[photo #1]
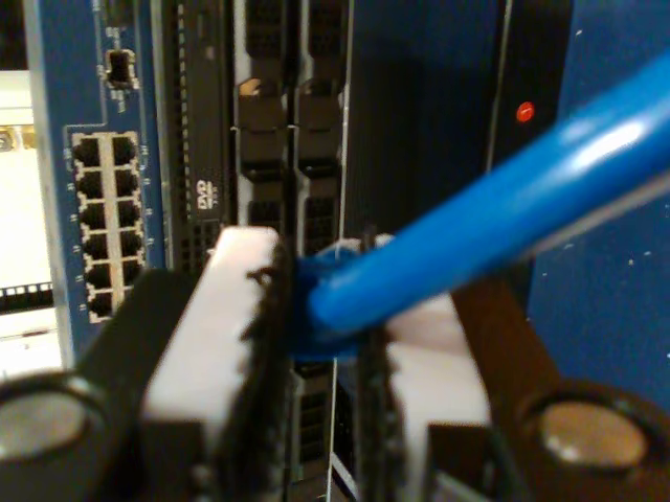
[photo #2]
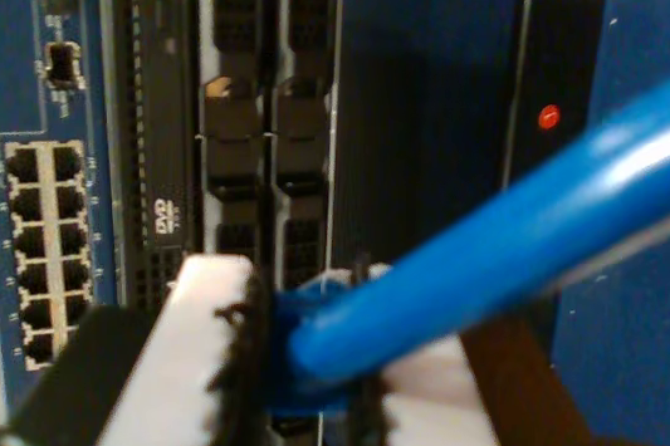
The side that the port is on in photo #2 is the left.
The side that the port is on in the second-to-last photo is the left.
